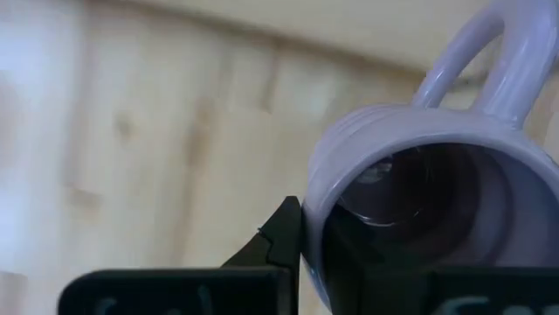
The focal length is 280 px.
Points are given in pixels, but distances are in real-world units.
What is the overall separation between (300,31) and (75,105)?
21.3cm

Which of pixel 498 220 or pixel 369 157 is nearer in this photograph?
pixel 369 157

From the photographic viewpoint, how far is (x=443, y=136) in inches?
3.00

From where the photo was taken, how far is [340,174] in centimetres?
8.3

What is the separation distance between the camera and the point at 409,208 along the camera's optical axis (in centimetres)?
14.3

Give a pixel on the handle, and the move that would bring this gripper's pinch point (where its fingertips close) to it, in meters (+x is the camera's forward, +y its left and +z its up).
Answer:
(521,66), offset (-0.029, -0.059, 0.046)

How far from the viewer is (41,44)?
0.249m

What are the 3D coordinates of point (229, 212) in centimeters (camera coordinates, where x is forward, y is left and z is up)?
(26.9, 5.0, -4.9)

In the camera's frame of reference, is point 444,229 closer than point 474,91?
Yes

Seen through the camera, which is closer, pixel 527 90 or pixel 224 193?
pixel 527 90

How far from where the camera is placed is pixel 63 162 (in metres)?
0.265

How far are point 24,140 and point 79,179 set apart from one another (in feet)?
0.196

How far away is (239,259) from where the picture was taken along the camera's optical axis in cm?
6.2

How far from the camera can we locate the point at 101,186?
0.270m

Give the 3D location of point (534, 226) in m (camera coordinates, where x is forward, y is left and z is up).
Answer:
(0.096, -0.087, -0.023)

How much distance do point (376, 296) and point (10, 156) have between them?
345mm

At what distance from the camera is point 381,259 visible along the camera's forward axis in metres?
0.061

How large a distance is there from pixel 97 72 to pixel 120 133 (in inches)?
2.26
